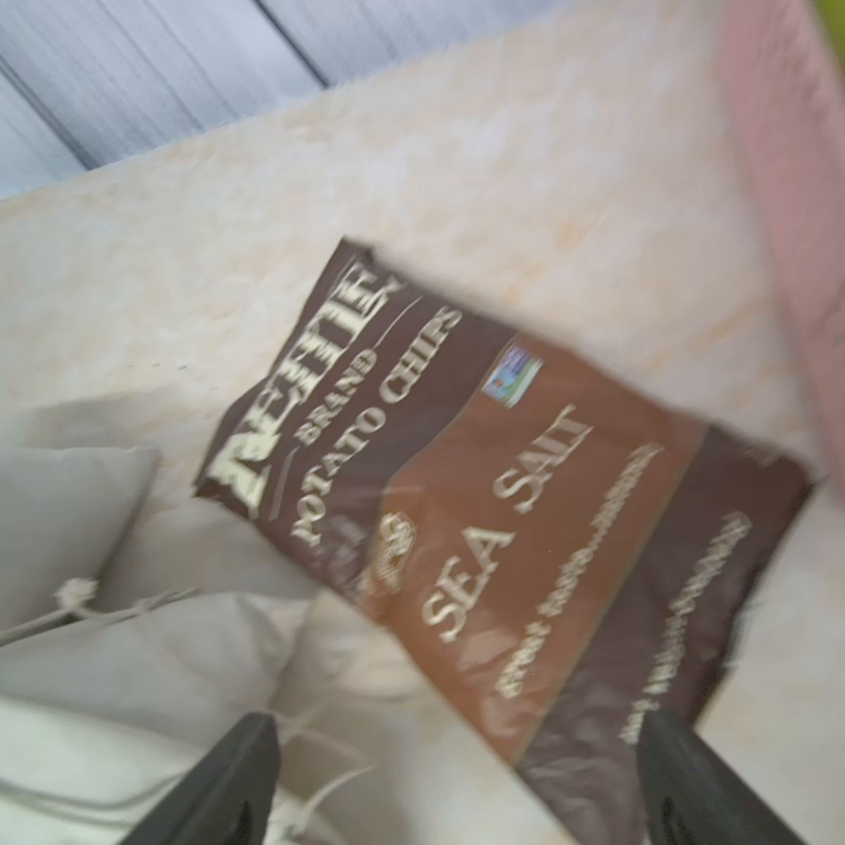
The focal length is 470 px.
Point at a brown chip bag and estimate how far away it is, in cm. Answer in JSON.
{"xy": [536, 520], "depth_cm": 19.1}
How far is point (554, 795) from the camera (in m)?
0.168
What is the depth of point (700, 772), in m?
0.074
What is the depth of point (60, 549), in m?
0.234
